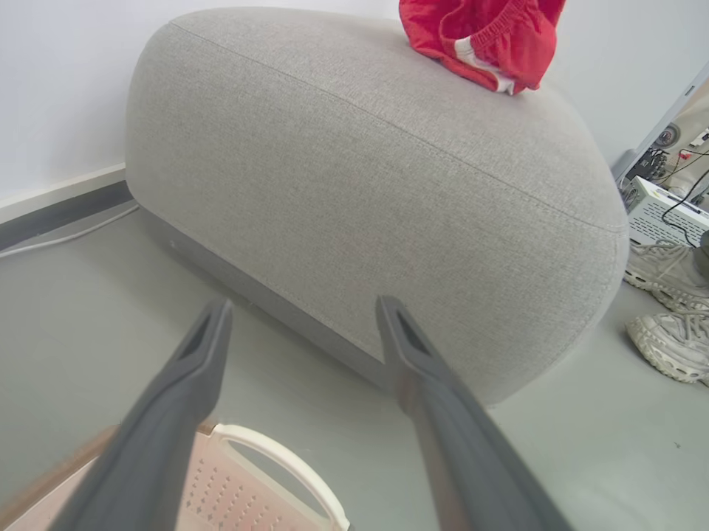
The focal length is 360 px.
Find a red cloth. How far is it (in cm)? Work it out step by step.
Location: (508, 26)
Endpoints: (412, 46), (555, 46)
Size in the image = 555 - 412 = 143 px
True size ≈ 14.0 cm
Depth = focal length · true size / size in the image = 360 · 14.0 / 143 = 35.2 cm
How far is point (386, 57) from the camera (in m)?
0.37
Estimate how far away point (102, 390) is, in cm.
40.1
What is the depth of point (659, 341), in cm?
72.6
